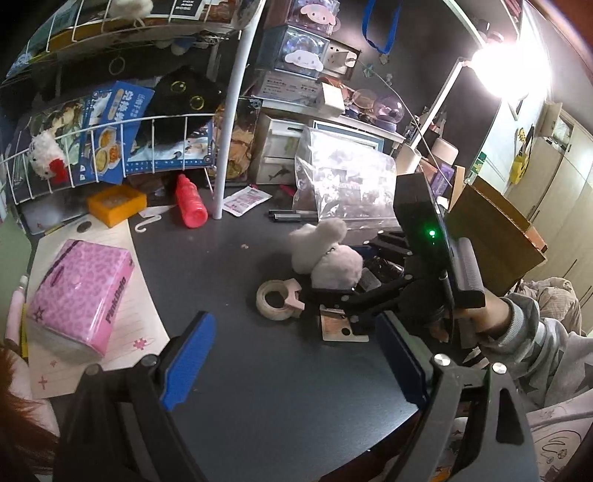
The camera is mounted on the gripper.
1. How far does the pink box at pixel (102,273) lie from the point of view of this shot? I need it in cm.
15.2
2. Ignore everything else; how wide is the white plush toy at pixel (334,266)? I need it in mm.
72
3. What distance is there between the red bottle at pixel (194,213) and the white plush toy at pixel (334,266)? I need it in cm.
17.8
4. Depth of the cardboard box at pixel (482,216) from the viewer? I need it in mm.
212
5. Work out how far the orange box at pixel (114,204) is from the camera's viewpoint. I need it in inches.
8.7
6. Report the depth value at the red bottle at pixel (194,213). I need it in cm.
25.9
